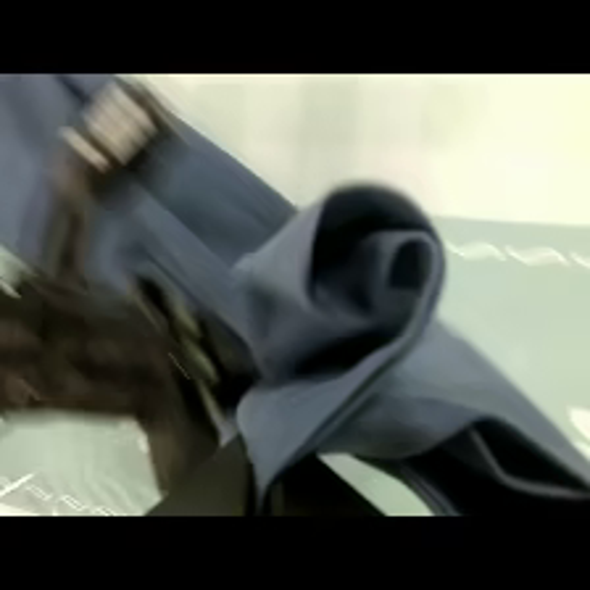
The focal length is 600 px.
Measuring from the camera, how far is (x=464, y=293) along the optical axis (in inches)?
14.94

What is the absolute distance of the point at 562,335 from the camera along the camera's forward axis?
14.20 inches

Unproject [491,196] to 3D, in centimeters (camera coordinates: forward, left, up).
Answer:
(37.0, -14.4, 8.1)

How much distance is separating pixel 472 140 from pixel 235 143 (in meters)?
0.158

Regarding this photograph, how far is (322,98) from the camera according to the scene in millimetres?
404

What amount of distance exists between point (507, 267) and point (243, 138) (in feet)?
0.646

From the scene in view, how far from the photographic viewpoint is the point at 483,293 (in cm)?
37.5

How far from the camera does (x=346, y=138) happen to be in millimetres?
400

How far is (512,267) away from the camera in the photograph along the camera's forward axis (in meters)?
0.368

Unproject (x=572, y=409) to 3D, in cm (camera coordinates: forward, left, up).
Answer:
(36.2, -18.9, -4.9)

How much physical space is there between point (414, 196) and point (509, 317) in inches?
3.79

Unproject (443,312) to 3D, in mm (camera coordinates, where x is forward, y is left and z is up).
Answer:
(385, -120, 10)

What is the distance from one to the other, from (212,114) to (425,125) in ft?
0.488

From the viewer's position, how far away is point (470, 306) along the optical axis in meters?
0.379

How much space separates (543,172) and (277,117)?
0.174 m

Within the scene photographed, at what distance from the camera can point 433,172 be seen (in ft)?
1.254

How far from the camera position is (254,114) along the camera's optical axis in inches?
16.59

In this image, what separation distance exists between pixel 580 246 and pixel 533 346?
0.064 metres
